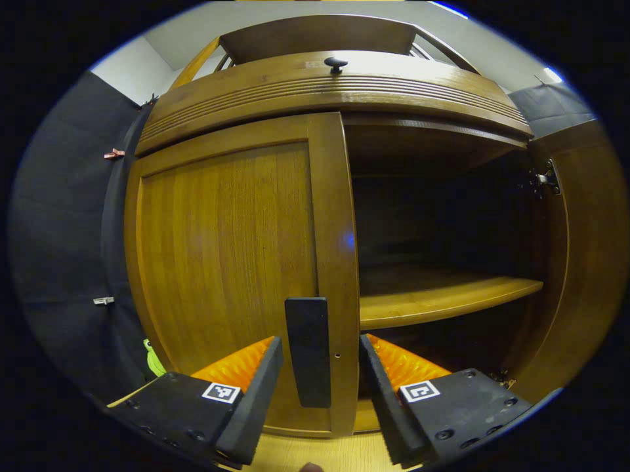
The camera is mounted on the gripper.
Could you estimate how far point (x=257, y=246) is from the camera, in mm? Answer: It's roughly 177 mm from the lens.
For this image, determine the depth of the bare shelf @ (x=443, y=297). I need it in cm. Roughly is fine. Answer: Estimated at 20 cm.
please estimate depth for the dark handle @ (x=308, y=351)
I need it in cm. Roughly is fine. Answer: Around 13 cm.
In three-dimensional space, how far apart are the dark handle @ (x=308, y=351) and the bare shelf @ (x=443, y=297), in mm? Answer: Straight line: 164 mm.
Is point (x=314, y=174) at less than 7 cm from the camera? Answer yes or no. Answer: No.
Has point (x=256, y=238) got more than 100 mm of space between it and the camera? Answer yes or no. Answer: Yes.
